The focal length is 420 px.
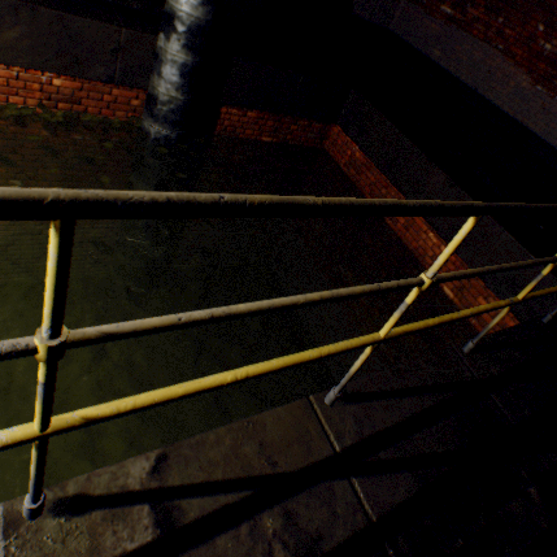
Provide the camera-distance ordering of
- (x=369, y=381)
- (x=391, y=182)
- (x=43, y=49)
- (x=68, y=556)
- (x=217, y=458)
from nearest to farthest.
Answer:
(x=68, y=556)
(x=217, y=458)
(x=369, y=381)
(x=43, y=49)
(x=391, y=182)

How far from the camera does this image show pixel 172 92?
508 centimetres

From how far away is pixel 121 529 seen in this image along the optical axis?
1606 mm

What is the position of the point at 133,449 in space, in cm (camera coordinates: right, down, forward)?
(-208, 247, 679)

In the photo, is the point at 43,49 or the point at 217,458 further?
the point at 43,49

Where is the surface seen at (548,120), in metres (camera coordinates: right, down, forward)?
(4.39, -2.56, 6.03)

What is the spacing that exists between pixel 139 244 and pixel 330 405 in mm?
5356

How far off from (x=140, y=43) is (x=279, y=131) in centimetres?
253

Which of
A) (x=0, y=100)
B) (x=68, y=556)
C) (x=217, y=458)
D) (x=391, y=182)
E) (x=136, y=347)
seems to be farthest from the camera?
(x=136, y=347)

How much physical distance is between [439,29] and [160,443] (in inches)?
353

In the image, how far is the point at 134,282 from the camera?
292 inches

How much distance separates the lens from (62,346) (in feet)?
3.09

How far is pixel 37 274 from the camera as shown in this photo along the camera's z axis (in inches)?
278

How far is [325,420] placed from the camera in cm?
214

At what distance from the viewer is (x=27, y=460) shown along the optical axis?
6.32 metres

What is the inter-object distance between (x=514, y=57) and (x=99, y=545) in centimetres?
811

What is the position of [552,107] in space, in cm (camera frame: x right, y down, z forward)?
(442, -275, 595)

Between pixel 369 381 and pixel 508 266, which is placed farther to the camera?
pixel 369 381

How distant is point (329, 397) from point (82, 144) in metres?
5.06

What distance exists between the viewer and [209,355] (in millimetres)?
8191

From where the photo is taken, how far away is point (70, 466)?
641 centimetres

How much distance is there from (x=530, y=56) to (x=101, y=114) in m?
6.68

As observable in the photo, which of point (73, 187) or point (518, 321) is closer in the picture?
point (518, 321)
